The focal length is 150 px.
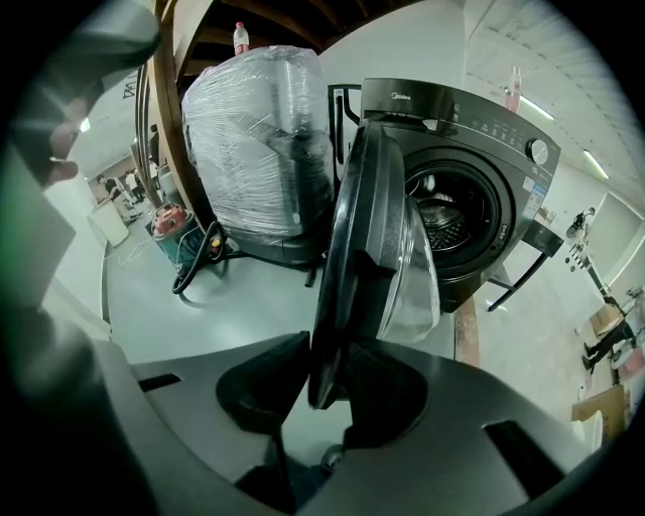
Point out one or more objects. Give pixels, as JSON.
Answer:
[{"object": "door", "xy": [368, 221]}, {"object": "washing machine", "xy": [473, 201]}]

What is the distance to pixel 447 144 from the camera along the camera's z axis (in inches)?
10.19

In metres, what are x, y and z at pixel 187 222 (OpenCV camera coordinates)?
(-0.881, -0.242, 0.772)

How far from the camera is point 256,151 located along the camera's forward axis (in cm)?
49.2

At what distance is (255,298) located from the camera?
2.596 feet

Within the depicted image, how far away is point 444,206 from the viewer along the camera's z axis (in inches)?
27.96

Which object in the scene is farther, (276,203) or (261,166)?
(276,203)

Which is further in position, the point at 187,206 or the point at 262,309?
the point at 187,206

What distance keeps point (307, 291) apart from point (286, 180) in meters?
0.557

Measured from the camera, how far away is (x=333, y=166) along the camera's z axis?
88.7 centimetres

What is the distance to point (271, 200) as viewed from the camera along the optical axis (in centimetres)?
62.8

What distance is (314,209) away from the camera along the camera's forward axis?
77.2 centimetres

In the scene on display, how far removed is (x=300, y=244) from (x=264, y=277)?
321 millimetres

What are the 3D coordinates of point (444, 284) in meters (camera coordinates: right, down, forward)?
(0.500, 0.104, 0.535)

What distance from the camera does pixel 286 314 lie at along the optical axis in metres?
0.731

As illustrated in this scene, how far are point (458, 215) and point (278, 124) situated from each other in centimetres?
100.4

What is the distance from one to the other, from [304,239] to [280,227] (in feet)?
0.464

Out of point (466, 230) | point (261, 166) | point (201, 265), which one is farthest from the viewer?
point (201, 265)
